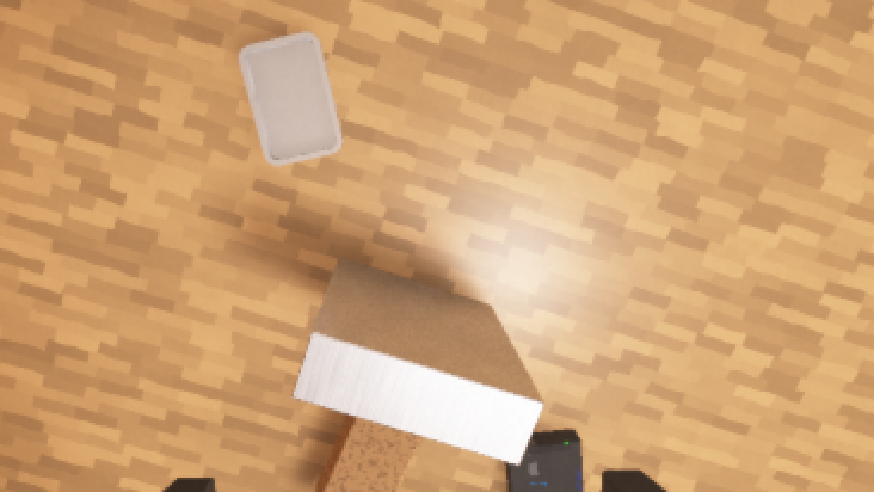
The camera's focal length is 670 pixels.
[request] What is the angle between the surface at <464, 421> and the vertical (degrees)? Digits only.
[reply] 90
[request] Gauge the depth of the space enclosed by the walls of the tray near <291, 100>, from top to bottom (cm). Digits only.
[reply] 1.0
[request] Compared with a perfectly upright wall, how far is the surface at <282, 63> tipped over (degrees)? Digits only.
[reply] 90
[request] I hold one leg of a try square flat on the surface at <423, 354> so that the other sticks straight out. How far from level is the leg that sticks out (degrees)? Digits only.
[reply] 1
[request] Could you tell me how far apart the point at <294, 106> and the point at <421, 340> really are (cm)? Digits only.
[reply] 17.7
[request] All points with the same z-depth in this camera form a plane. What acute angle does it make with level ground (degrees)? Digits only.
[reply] 11
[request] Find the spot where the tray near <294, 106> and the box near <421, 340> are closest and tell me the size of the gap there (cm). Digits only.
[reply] 6.4
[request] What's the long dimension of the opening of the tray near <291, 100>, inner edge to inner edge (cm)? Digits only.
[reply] 6.4
